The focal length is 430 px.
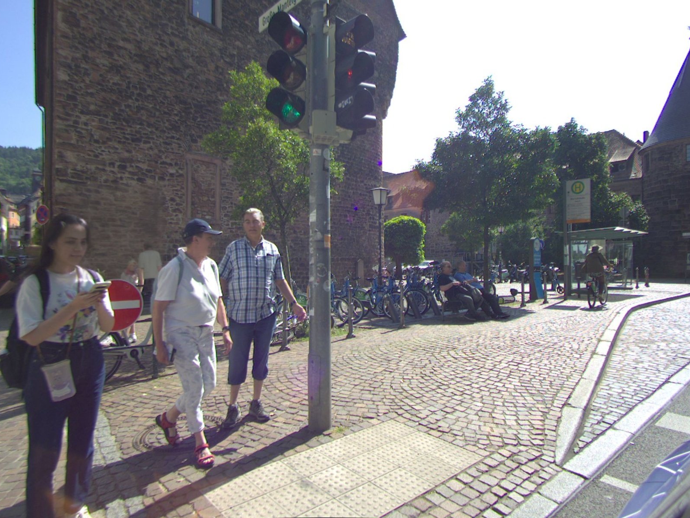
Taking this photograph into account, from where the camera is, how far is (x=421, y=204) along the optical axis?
13.5 metres

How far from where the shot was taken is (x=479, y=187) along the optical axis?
487 inches

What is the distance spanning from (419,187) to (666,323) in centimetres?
755

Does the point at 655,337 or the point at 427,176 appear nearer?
the point at 655,337

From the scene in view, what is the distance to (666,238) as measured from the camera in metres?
39.1

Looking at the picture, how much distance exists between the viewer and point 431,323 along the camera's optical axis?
903cm

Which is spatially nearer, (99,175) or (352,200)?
(99,175)

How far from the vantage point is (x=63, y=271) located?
7.21 ft

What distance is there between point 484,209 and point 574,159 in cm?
2796

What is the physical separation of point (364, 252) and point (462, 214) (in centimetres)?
831

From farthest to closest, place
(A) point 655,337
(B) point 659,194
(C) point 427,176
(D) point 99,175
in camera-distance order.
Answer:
(B) point 659,194 → (C) point 427,176 → (D) point 99,175 → (A) point 655,337

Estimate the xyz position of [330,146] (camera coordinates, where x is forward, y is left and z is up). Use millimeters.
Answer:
(3615, 127, 912)

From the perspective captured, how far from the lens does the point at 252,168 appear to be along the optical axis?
6.80 m

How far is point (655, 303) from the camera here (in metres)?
14.0

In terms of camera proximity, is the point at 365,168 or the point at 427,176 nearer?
the point at 427,176

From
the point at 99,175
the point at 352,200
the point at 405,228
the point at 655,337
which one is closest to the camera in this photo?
the point at 655,337

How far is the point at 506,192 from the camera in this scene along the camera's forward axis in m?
12.9

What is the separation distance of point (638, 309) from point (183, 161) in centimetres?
1462

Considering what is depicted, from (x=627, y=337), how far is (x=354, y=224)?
579 inches

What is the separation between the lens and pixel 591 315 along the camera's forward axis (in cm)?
967

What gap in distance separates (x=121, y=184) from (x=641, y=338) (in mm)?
13638

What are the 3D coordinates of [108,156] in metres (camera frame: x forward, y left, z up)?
(12.70, 7.18, 3.01)

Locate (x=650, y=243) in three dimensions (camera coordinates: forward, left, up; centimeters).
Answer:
(4135, -2856, 141)
